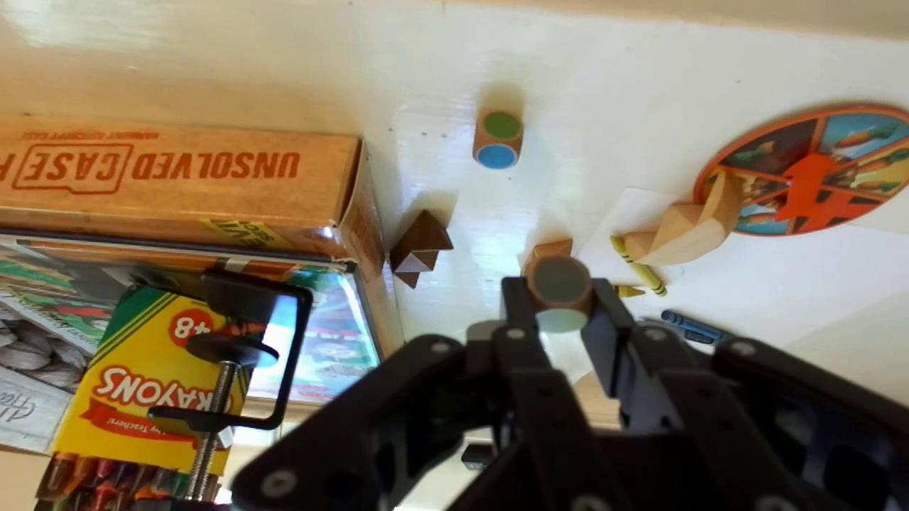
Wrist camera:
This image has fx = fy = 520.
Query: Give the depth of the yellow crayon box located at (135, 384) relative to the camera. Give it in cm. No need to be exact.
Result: 26 cm.
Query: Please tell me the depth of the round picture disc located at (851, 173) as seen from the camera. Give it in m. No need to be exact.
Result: 0.24 m.
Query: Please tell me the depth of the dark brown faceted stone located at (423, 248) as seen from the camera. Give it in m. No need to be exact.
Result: 0.30 m.
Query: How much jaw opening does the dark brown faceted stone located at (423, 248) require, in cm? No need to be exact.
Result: 3 cm.
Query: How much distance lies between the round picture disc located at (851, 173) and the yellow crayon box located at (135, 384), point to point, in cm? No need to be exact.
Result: 36 cm.
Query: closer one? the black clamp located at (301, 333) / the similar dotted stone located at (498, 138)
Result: The similar dotted stone.
